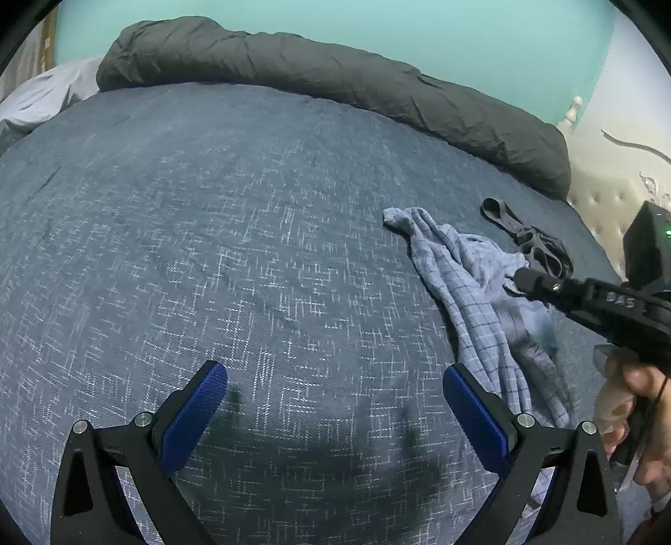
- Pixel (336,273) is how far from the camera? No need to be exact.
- 0.22 metres
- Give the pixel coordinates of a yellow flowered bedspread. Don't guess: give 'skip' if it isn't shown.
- skip
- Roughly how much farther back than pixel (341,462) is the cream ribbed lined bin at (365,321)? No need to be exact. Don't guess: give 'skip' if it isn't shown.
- skip
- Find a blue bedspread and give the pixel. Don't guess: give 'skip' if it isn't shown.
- (248,233)
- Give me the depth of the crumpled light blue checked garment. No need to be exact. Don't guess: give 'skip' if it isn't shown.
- 0.21 metres
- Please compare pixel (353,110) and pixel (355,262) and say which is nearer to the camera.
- pixel (355,262)
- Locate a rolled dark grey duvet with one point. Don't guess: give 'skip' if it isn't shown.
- (333,82)
